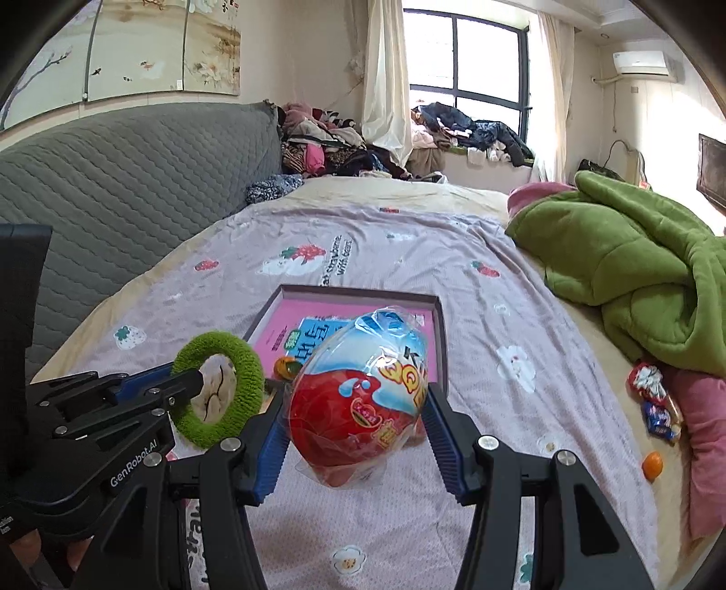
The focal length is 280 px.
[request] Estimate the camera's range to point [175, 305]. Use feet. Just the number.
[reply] 1.7
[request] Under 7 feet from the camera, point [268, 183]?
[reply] Yes
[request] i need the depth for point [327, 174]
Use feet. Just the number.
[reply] 5.7
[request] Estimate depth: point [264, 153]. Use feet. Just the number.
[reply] 4.4
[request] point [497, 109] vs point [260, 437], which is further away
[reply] point [497, 109]
